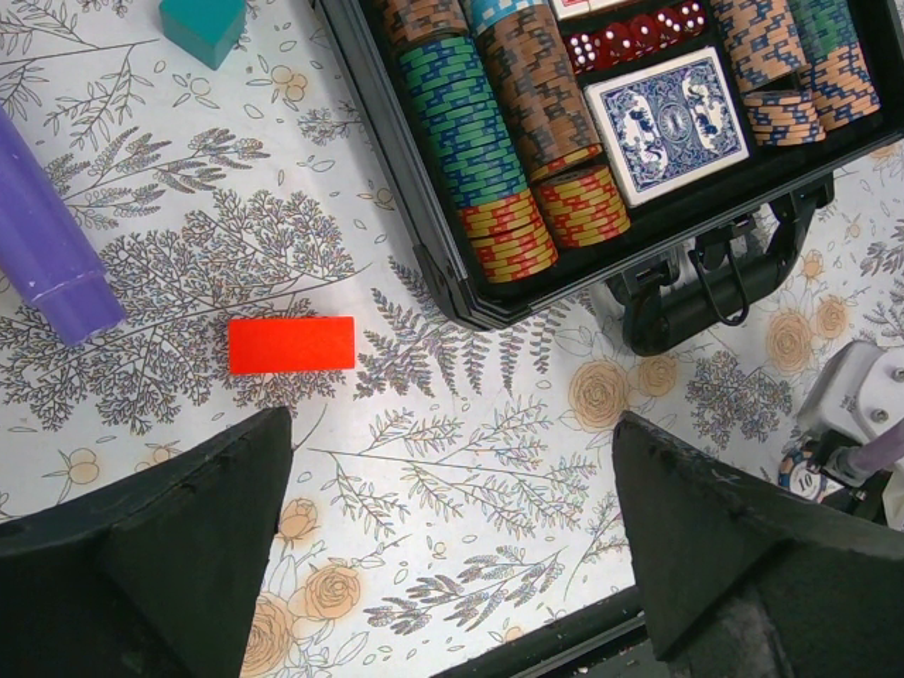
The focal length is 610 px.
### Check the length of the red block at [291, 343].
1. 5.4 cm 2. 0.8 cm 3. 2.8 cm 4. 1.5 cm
1. 5.4 cm

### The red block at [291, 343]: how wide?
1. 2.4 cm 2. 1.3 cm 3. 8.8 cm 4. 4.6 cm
1. 2.4 cm

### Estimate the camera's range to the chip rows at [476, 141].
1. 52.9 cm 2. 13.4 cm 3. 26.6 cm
3. 26.6 cm

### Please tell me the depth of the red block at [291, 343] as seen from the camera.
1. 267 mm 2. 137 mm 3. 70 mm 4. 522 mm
1. 267 mm

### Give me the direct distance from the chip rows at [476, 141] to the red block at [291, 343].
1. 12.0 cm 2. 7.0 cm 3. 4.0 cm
1. 12.0 cm

